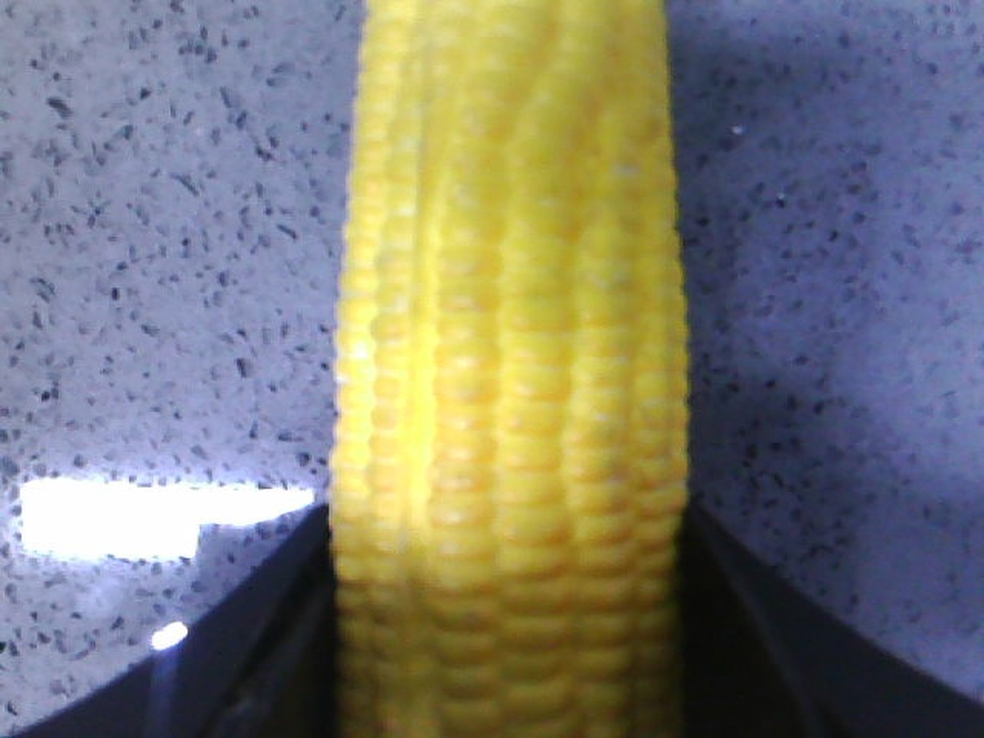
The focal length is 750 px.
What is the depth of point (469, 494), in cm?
8.0
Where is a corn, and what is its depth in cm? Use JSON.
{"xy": [511, 452], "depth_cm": 8.0}
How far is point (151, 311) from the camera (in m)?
0.130
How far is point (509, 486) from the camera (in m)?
0.080
